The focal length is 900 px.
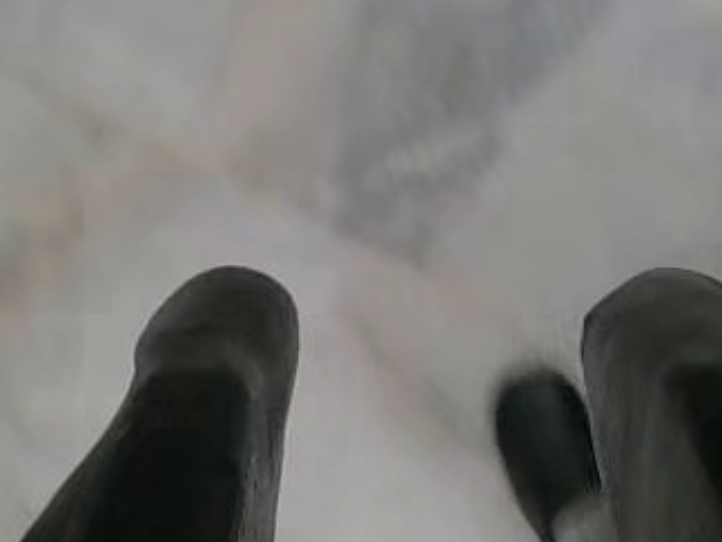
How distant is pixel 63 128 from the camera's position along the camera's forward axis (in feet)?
2.298

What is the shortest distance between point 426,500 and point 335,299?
15.9 centimetres

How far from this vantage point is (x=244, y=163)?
2.186 feet

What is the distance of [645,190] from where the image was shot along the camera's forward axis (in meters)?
0.622

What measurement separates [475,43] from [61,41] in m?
0.330

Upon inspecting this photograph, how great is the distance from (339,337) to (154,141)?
20.5cm

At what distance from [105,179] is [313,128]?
6.52 inches

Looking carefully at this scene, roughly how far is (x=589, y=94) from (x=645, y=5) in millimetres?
74

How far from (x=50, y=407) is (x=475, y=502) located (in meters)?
0.329

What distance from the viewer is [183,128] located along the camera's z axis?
0.675 m

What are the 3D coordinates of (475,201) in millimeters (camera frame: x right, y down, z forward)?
(83, -49, 640)

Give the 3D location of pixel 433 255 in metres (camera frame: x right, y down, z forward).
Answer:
(0.053, -0.010, 0.644)

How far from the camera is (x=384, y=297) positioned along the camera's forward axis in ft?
2.127

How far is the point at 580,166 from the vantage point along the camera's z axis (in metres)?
0.630

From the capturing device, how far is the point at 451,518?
2.082 feet

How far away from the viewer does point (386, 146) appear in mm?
652

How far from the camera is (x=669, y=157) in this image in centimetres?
62.0

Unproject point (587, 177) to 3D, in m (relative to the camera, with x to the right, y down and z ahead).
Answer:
(0.160, -0.065, 0.629)
